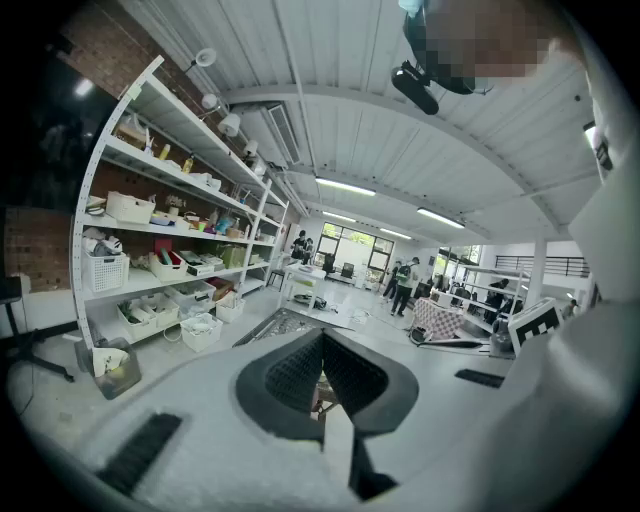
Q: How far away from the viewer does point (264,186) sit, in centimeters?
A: approx. 203.9 centimeters
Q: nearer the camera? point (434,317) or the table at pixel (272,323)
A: the table at pixel (272,323)
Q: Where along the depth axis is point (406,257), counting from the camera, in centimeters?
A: approx. 501.4 centimeters
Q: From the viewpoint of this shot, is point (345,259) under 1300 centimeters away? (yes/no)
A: yes
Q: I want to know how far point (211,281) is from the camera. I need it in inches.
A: approx. 77.1 inches
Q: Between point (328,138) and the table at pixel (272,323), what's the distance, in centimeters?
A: approx. 260.9 centimeters
